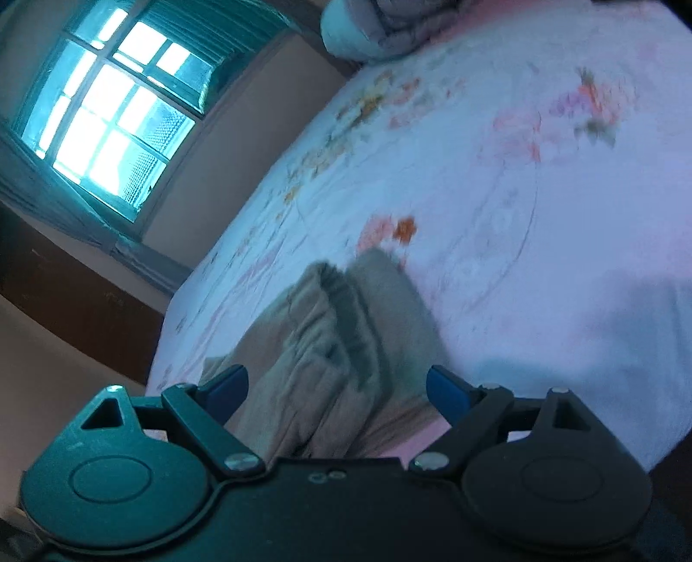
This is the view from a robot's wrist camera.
The spot at pixel (66,305) lies at roughly 1.85 m from the camera.
Between the spot at pixel (124,266) and the spot at pixel (77,344), the distance is 1.05 m.
Along the optical axis, the spot at pixel (124,266) is offset behind the spot at pixel (505,285) by 1.60 m.
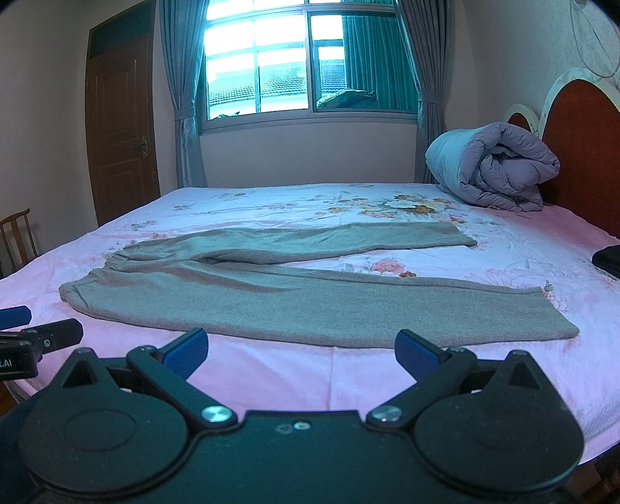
The spot at pixel (310,302) lies at roughly 0.42 m from the camera.
Between the spot at pixel (310,302) and the spot at pixel (170,80), the distance is 2.11 m.
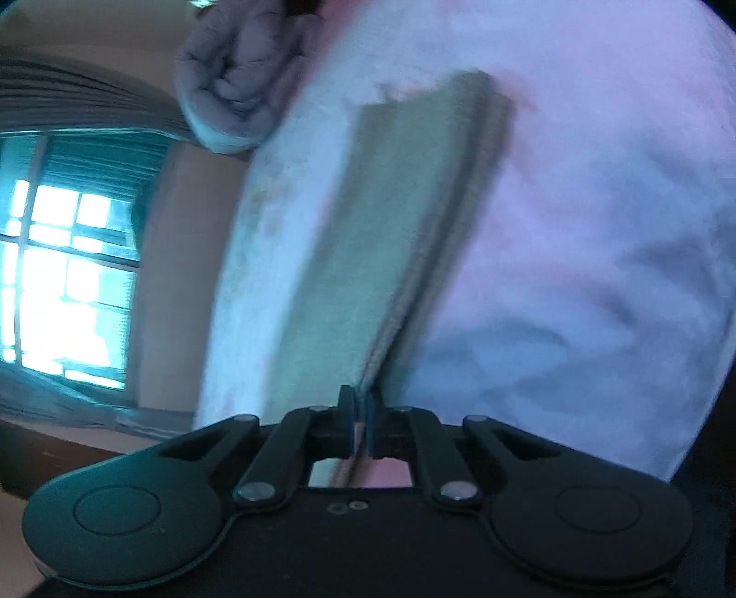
The spot at pixel (237,69) lies at roughly 0.65 m from the camera.
Between the spot at pixel (258,29) and the spot at pixel (148,251), the distance is 1.37 m.
